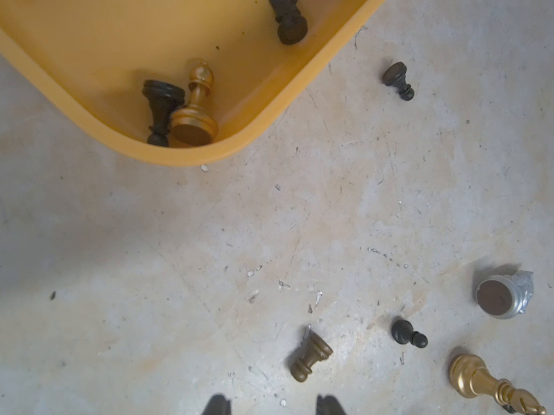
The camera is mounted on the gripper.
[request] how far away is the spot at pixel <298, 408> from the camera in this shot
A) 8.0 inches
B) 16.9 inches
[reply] A) 8.0 inches
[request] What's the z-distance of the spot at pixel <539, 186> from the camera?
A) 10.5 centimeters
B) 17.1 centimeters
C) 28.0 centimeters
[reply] C) 28.0 centimeters
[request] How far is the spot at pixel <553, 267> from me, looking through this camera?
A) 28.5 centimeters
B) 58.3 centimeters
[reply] A) 28.5 centimeters
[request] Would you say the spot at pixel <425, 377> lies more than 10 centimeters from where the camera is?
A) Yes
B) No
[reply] A) Yes
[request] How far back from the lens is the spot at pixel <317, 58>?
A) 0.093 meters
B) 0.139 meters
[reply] B) 0.139 meters
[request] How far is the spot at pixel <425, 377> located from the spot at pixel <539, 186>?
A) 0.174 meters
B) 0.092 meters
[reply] A) 0.174 meters
